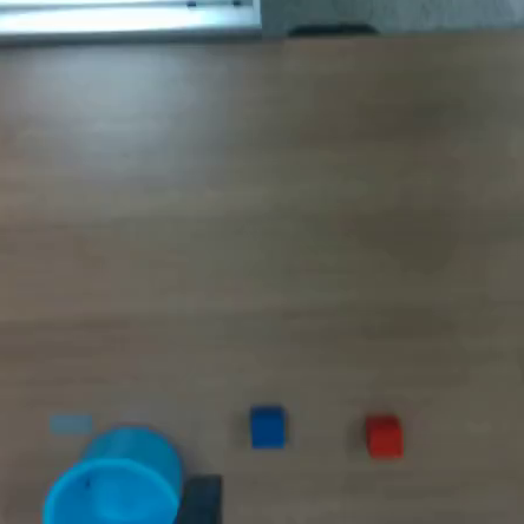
Imagine wiping the image blank with a sideways stroke beginning at the right border. Does the red cube at pixel (384, 432) vanish ahead of the centre point?
Yes.
Which side of the blue cube at pixel (266, 418), right or left as the camera sees it, would you poke so that it slides farther from the blue cup at pixel (124, 482)?
Left.
With x set to the blue cup at pixel (124, 482)'s center column, would img[:, x:] contain the red cube at pixel (384, 432)'s center?
Yes.
